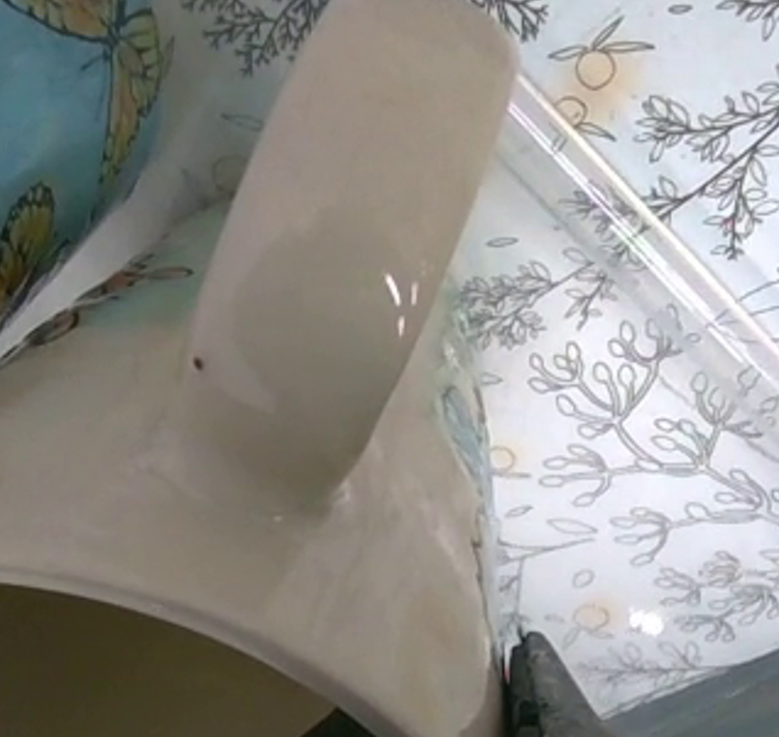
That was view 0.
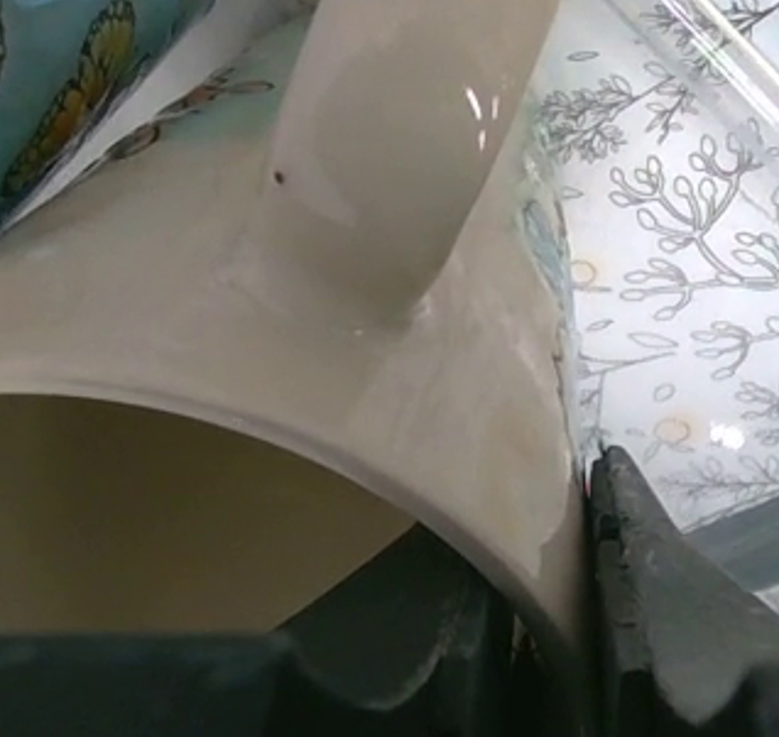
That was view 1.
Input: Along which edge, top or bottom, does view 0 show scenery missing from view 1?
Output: top
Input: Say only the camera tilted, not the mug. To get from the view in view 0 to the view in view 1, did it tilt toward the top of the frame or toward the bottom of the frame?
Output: toward the bottom of the frame
